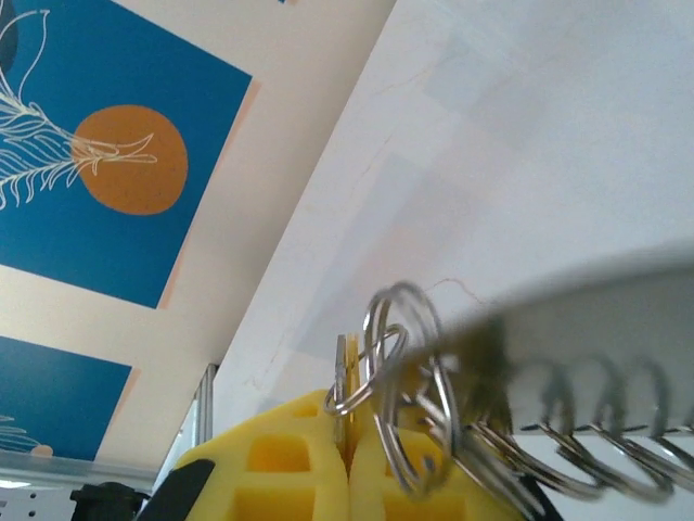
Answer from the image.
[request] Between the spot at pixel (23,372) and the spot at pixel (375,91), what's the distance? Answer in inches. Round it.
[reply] 29 in.
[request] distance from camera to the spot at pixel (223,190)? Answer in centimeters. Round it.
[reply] 68 cm.
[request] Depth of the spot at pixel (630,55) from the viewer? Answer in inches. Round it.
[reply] 8 in.
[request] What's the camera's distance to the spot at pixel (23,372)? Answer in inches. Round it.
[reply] 28 in.
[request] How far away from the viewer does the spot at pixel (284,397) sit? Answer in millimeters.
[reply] 437 mm.
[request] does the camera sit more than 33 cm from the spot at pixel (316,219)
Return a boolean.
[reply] True
